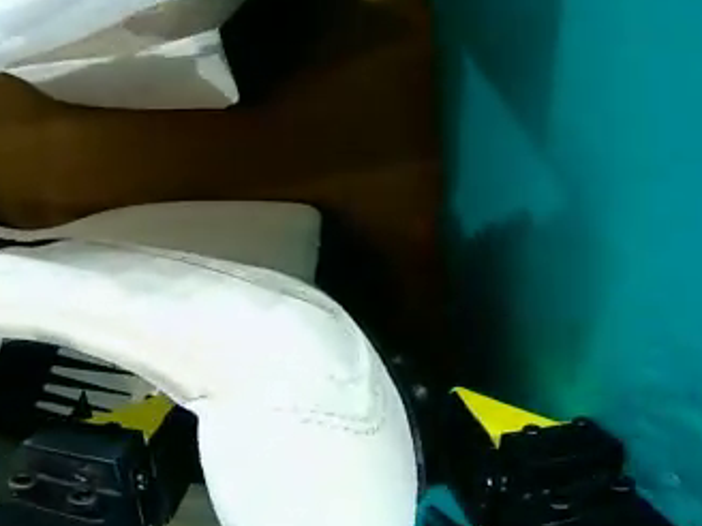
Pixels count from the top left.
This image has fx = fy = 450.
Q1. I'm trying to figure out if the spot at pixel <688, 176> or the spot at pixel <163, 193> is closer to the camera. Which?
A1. The spot at pixel <688, 176>, by the look of it.

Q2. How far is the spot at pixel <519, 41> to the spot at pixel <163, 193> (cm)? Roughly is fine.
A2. Roughly 12 centimeters.

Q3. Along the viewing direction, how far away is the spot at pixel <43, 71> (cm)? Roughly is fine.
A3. Maybe 10 centimeters.

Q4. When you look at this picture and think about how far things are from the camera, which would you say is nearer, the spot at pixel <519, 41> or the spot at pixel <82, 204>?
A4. The spot at pixel <519, 41> sits closer.

